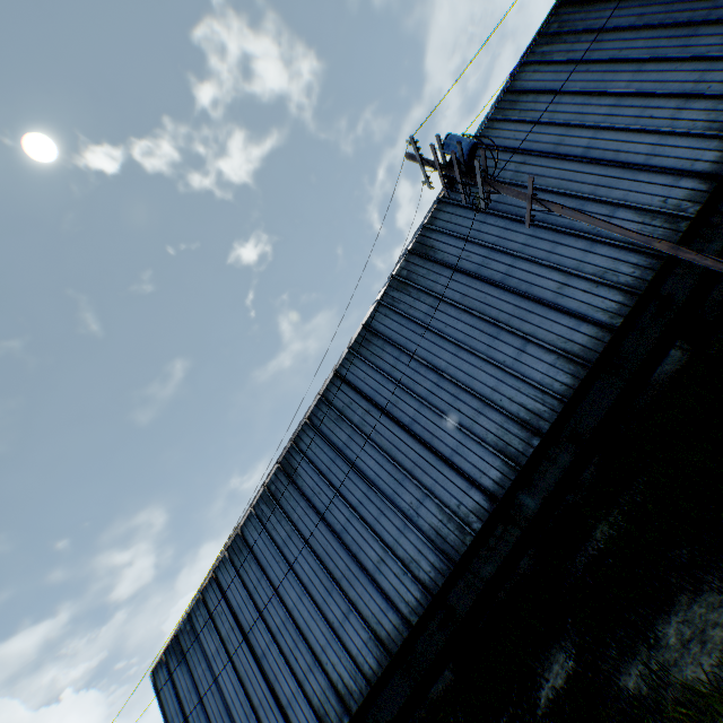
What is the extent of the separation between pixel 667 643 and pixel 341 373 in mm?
14720

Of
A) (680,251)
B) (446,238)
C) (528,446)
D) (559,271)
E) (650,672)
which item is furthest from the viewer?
(446,238)

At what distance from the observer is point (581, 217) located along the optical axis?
28.4ft

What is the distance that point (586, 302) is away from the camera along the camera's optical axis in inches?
514

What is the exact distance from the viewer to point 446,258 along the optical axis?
16.8 m

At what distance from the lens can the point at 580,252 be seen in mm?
13609

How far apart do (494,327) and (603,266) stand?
426 centimetres

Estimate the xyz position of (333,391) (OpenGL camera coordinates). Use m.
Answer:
(-1.41, -1.53, -18.44)

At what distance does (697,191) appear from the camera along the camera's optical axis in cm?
1205

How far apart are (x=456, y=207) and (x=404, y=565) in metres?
15.9

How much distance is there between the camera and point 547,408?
1290cm

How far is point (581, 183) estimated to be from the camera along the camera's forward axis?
560 inches

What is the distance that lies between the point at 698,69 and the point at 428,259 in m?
11.3

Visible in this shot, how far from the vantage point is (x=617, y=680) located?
5.67m

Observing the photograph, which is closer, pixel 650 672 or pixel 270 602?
pixel 650 672

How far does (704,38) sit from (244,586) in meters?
30.0

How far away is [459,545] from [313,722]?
975 cm

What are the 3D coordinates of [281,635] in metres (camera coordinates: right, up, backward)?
(-3.64, -12.53, -16.53)

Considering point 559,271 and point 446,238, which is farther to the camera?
point 446,238

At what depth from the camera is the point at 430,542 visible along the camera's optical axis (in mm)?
13938

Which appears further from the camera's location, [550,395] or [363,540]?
[363,540]

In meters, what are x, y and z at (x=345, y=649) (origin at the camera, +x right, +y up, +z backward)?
(-0.66, -11.66, -14.66)

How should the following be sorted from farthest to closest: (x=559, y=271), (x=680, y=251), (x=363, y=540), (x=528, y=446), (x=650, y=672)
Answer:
(x=363, y=540) → (x=559, y=271) → (x=528, y=446) → (x=680, y=251) → (x=650, y=672)
